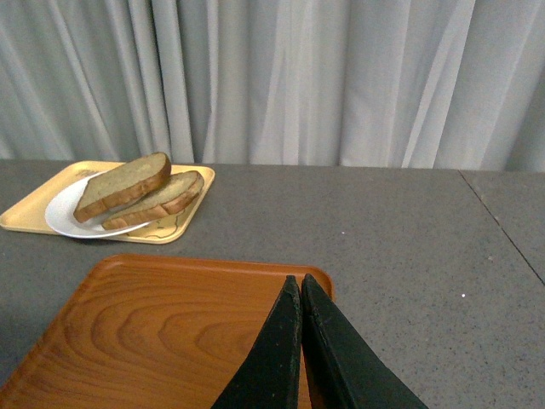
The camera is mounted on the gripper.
Measured at the fingertips, my distance to the brown crust at (x=154, y=182) is 17 in.
